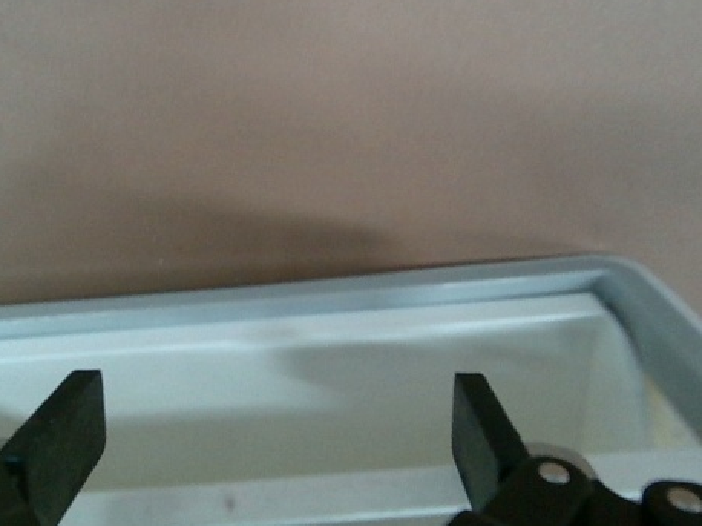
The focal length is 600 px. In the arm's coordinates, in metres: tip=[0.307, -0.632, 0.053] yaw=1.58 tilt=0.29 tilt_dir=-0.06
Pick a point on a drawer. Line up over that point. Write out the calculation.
Drawer: pixel (281, 390)
Where the gripper would land: (278, 406)
Gap right in the image ≈ -0.003 m
Gap up in the image ≈ -0.022 m, after correcting for the viewing angle (in raw pixels, the point is above the landing spot)
Image right, in the arm's axes = (cos(yaw), sin(yaw)) = (cos(1.58), sin(1.58)) = (-0.009, 1.000)
Image up, in the arm's axes = (-sin(yaw), cos(yaw)) = (-1.000, -0.009)
Move = gap right × image right + gap up × image up = -0.003 × (-0.009, 1.000) + (-0.022) × (-1.000, -0.009) = (0.022, -0.003) m
Target = tip + move = (0.307, -0.632) + (0.022, -0.003) = (0.329, -0.635) m
Length of the move = √(0.022² + (-0.003)²) = 0.022 m
Lined up already (within 0.02 m)? 0.022 ≥ 0.02, so no
